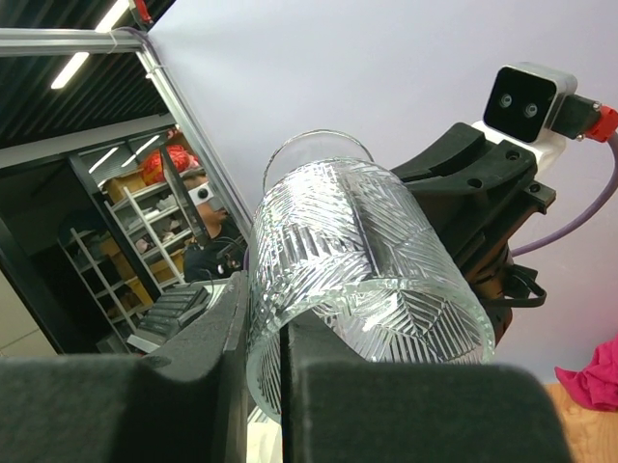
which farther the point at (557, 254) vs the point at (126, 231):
the point at (126, 231)
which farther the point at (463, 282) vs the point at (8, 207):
the point at (8, 207)
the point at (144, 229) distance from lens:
4.20 m
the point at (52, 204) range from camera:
4.10 m
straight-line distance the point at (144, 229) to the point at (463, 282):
4.44 m
